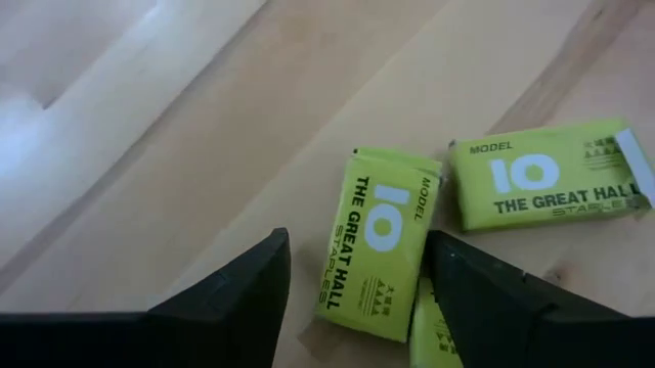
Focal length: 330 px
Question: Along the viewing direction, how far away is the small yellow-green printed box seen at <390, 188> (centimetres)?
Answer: Around 10.3 centimetres.

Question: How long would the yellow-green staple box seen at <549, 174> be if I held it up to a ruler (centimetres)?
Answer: Around 5.0 centimetres.

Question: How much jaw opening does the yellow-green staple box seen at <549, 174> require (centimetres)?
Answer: Around 2.9 centimetres.

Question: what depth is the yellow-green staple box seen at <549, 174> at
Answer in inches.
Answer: Around 3.9 inches.

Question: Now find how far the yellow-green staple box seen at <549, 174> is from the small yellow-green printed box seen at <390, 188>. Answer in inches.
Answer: Around 1.9 inches.

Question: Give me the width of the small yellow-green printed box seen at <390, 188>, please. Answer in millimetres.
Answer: Around 28 millimetres.

